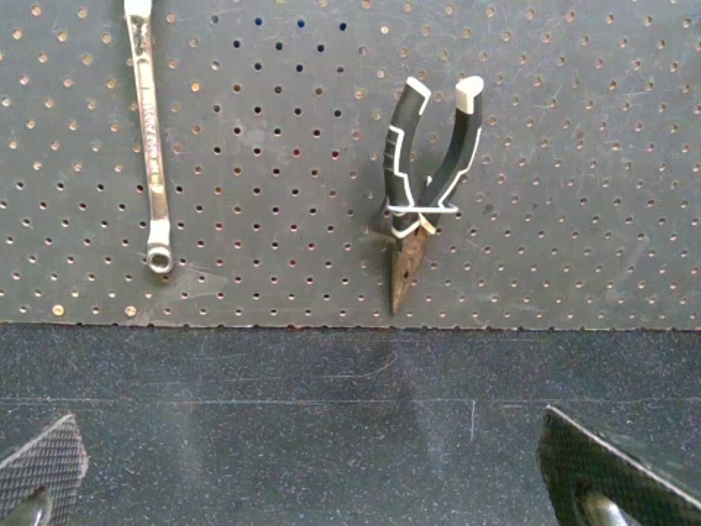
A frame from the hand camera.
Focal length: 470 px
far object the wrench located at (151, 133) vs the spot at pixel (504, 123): the spot at pixel (504, 123)
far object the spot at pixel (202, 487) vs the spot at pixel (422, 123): the spot at pixel (422, 123)
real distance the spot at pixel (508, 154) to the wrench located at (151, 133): 23.8 centimeters
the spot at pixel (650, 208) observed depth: 36.6 centimeters
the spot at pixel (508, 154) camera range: 33.6 centimeters
